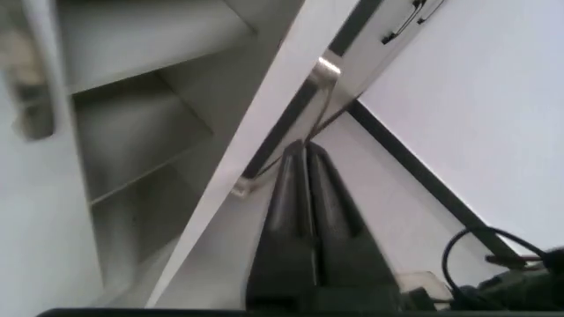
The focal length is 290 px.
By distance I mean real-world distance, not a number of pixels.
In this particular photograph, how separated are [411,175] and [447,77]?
1.398 ft

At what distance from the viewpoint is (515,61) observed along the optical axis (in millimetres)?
964

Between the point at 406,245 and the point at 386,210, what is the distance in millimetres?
149

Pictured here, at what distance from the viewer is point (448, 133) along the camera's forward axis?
46.31 inches

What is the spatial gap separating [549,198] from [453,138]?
0.385 m

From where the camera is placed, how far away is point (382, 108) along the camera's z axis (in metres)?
1.164

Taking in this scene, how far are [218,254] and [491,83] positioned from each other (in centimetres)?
112.1

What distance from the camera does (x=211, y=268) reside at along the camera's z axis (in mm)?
751

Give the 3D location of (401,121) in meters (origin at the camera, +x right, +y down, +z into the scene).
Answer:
(0.509, -0.170, 1.188)

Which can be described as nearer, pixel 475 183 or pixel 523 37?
pixel 523 37

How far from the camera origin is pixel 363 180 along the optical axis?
1.169 metres

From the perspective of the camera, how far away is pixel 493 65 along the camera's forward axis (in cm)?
100.5

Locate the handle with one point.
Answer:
[328,71]

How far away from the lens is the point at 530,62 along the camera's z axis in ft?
3.091

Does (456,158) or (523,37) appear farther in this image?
(456,158)

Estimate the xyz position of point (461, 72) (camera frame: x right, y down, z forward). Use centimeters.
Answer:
(68.9, -33.7, 106.7)

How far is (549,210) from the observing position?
3.353ft
